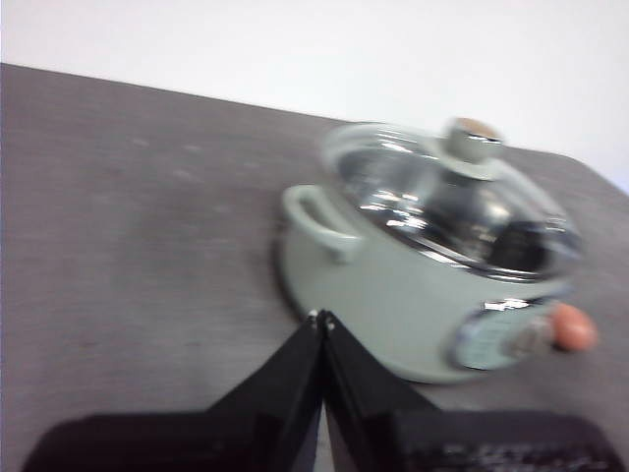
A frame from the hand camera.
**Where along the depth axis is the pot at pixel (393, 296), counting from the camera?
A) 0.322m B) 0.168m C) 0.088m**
A

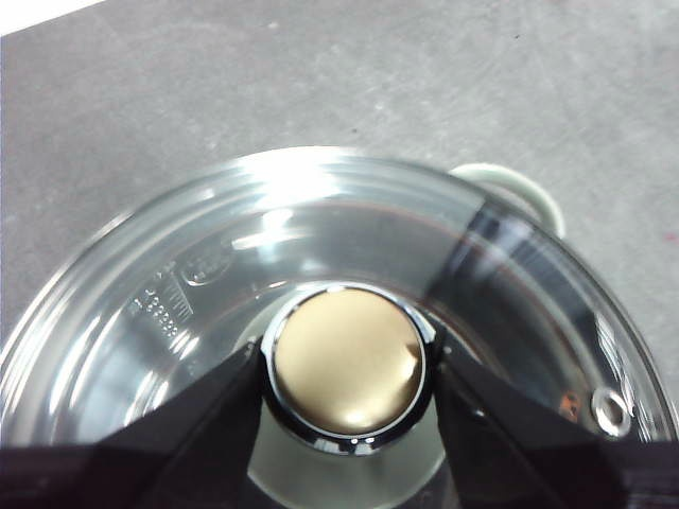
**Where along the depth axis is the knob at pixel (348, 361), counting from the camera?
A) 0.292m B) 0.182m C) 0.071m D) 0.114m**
D

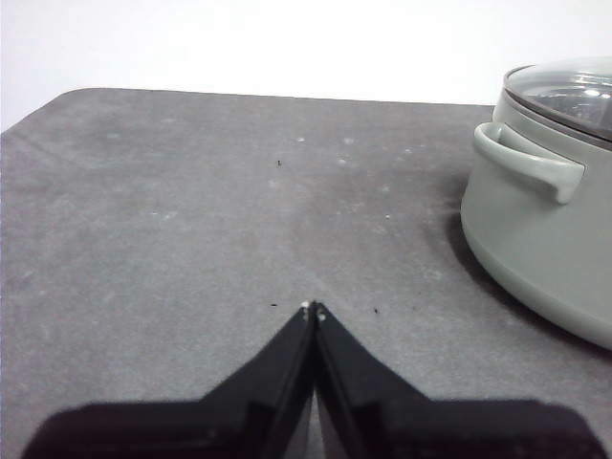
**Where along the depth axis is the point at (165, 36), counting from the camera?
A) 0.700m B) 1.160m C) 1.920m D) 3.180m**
A

